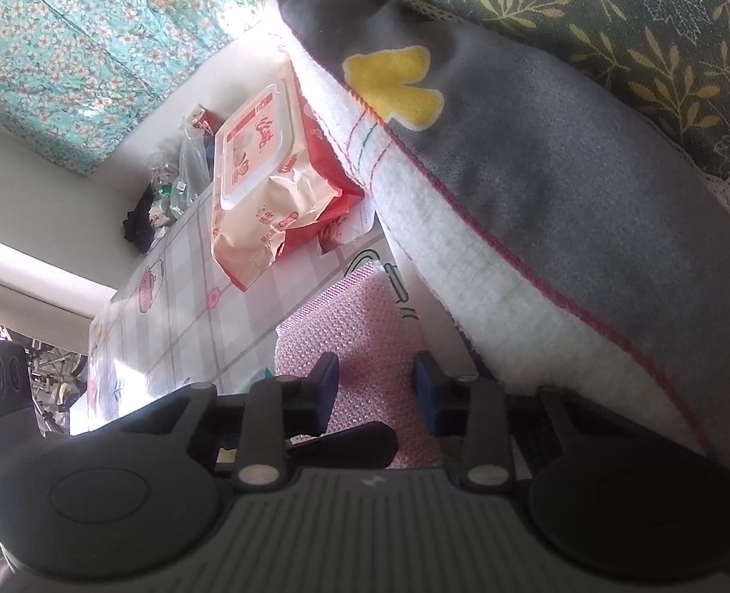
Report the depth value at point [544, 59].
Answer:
~9.9 cm
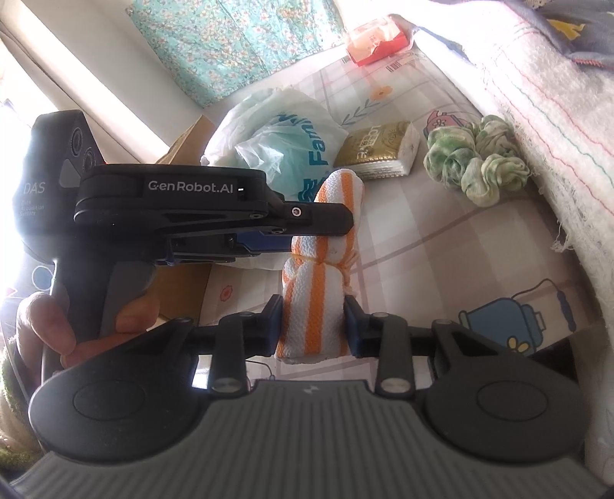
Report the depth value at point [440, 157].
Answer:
~18.7 cm
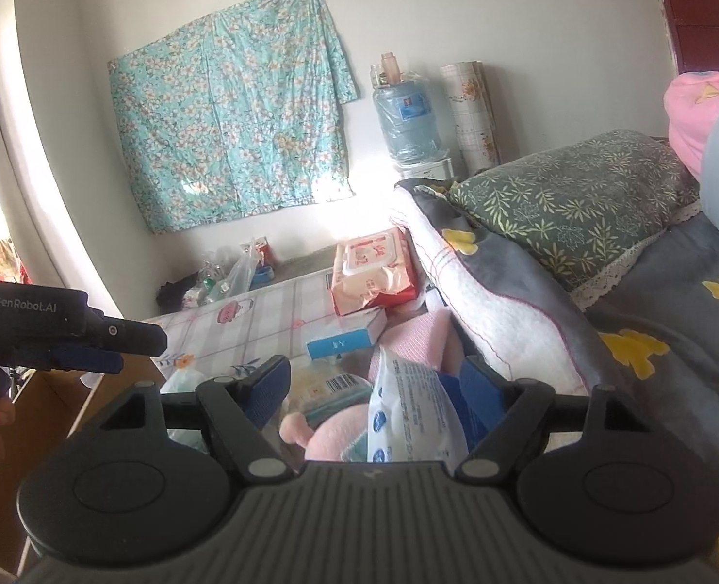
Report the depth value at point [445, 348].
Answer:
~33.6 cm
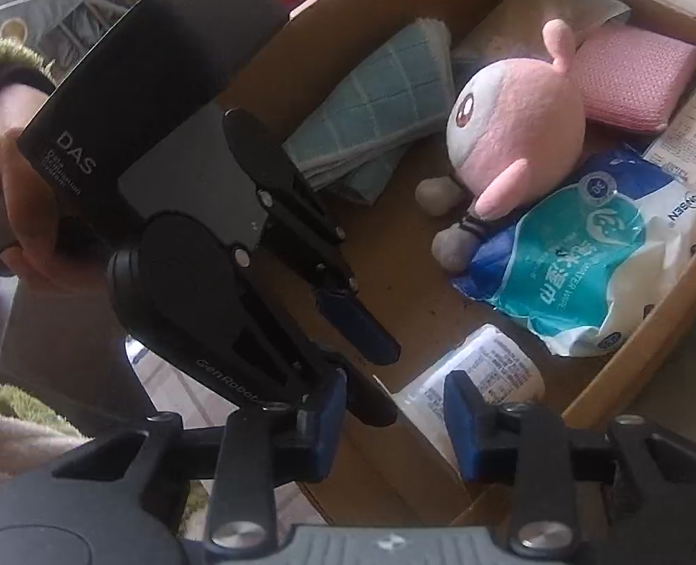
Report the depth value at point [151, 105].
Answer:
~13.0 cm
